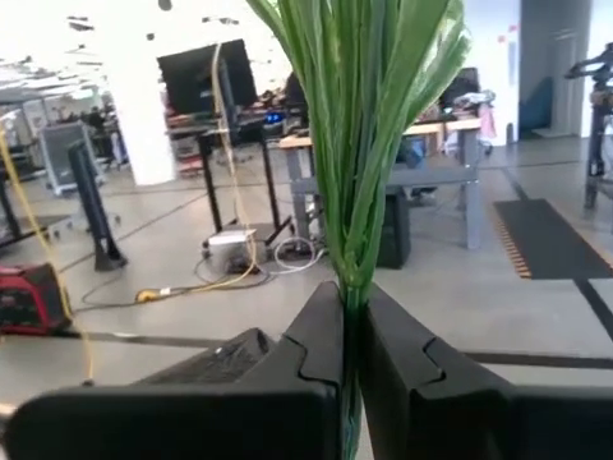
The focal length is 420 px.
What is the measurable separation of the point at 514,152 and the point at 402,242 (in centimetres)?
355.8

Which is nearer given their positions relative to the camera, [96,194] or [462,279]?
[462,279]

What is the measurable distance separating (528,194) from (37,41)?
5.117 meters

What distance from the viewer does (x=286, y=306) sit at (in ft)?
7.979

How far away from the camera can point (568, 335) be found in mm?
1811

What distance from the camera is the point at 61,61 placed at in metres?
4.427

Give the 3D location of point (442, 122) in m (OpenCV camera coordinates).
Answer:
(0.842, -0.667, 2.550)

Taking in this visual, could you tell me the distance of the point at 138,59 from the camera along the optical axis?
464.2 cm

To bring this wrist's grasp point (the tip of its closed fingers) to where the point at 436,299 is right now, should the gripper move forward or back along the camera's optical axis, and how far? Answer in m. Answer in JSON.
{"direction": "forward", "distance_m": 2.158}

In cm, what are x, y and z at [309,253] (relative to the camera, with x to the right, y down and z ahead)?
(2.5, 18.0, 314.2)

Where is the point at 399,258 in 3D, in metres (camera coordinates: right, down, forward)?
(0.601, 0.187, 2.678)

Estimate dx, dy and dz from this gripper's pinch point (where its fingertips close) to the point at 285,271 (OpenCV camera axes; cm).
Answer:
(-15.7, 27.1, 278.7)

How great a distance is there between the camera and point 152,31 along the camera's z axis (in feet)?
15.058

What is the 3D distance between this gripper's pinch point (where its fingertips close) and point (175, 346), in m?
2.245

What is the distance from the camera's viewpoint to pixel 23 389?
1979 millimetres

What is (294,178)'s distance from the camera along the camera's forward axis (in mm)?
3050

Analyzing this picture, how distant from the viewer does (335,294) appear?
95 millimetres

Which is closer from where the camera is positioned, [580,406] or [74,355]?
[580,406]

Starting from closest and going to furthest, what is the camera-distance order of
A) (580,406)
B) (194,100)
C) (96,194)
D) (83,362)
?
(580,406)
(83,362)
(194,100)
(96,194)

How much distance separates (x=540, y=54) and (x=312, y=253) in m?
4.197

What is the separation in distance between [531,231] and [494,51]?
319.4cm

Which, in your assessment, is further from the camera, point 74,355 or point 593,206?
point 593,206

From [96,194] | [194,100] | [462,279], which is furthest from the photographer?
[96,194]

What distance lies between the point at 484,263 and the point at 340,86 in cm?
275.6

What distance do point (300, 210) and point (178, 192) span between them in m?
2.606

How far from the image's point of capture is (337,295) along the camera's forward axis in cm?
9.5

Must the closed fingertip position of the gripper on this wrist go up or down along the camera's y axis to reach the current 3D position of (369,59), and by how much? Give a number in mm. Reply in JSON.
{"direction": "up", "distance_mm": 53}
